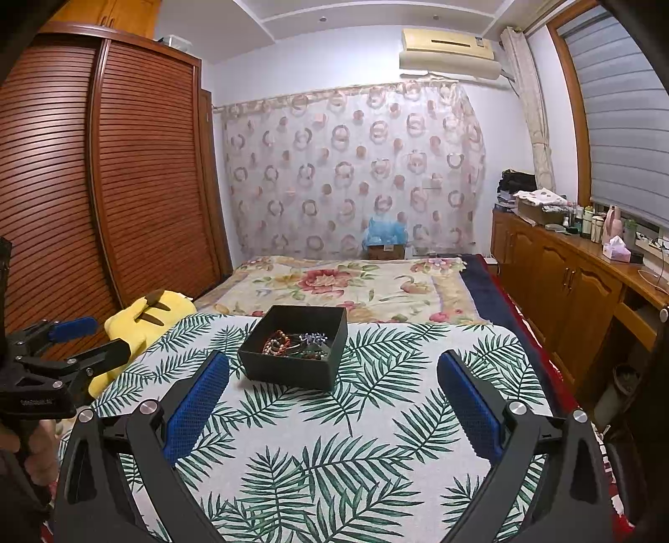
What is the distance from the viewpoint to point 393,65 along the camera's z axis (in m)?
1.557

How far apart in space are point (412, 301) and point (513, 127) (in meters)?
1.942

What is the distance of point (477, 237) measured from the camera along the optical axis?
79.22 inches

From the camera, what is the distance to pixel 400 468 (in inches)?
8.00

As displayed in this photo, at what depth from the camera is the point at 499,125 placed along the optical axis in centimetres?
155.7

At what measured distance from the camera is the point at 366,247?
2085 mm

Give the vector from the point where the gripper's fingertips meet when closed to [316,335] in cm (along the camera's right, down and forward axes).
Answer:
(-2.7, 4.7, 26.4)

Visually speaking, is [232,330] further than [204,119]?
No

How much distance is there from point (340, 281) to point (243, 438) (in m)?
1.103

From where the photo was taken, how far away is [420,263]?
4.668ft

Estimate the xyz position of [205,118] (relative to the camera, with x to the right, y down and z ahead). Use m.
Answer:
(-1.132, -1.451, 1.747)

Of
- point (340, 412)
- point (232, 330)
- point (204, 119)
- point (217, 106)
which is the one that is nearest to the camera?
point (340, 412)

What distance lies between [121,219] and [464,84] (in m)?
2.539

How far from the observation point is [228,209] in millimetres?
2270

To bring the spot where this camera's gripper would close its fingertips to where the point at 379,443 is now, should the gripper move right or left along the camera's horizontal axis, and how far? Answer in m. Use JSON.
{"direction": "right", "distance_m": 0.049}

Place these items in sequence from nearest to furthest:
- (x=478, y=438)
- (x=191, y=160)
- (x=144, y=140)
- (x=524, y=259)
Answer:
1. (x=478, y=438)
2. (x=144, y=140)
3. (x=191, y=160)
4. (x=524, y=259)

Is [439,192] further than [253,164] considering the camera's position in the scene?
No

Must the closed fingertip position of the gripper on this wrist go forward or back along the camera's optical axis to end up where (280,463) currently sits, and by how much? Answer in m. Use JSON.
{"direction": "forward", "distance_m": 0.092}

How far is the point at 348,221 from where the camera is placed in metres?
2.183

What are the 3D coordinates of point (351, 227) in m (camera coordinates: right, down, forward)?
(0.165, -0.468, 2.200)

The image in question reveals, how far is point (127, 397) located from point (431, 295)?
1.122 meters

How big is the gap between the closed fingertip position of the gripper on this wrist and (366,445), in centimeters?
18.0

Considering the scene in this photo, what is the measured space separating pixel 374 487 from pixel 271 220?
7.554ft

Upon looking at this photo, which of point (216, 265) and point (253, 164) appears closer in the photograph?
point (216, 265)

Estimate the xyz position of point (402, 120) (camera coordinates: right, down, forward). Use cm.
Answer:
(57.3, -131.8, 175.6)

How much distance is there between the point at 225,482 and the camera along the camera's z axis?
0.194 meters

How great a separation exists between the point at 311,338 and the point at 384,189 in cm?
192.1
